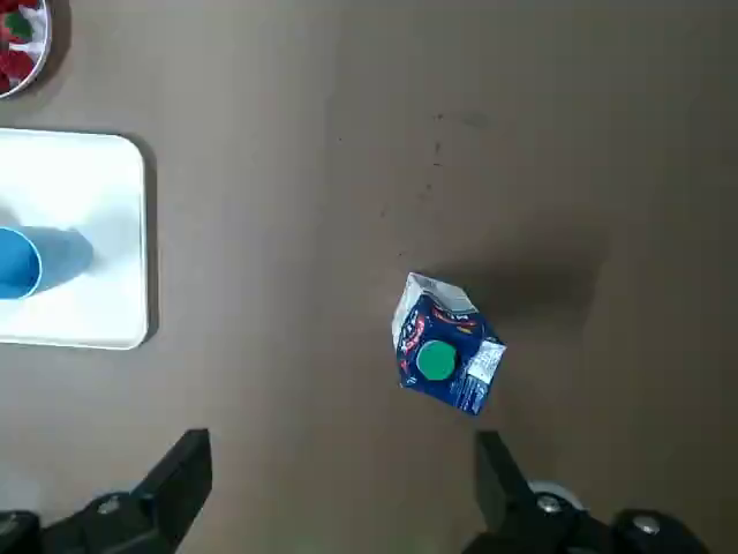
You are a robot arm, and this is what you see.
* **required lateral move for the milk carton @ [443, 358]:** right
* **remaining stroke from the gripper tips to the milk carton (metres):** 0.224
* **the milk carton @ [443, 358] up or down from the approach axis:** down
